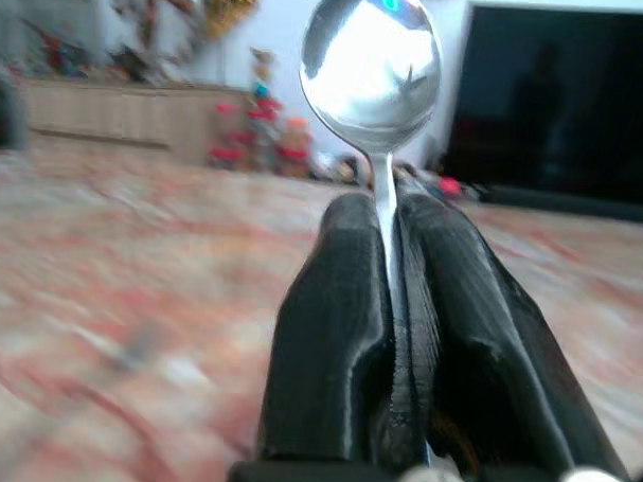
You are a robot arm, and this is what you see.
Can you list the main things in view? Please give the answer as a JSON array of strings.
["metal spoon", "black gripper fingers", "dark screen", "wooden cabinet", "containers with red parts", "patterned red and cream surface"]
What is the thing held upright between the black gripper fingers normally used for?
It is a spoon, normally used for eating, stirring or scooping food.
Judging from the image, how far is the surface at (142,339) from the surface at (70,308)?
3.4 inches.
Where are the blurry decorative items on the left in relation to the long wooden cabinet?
On top of the cabinet
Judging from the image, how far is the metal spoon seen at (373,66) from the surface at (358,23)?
0.5 inches.
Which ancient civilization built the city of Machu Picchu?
The Inca civilization built Machu Picchu in the 15th century.
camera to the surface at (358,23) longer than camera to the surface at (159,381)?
No.
